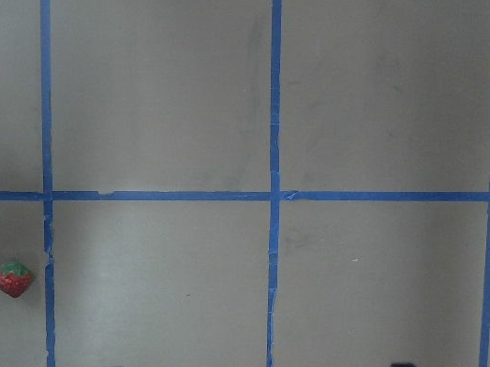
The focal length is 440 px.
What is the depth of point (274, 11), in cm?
45.1
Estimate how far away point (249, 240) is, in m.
0.469
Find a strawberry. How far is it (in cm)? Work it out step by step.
Position in the image: (15, 278)
Opposite edges: (0, 269), (27, 287)
Size in the image = √((27 − 0)² + (287 − 269)²) = 32 px
Real size ≈ 3.3 cm
Distance = focal length × real size ÷ size in the image = 440 × 3.3 ÷ 32 = 45.4 cm
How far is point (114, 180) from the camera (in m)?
0.463
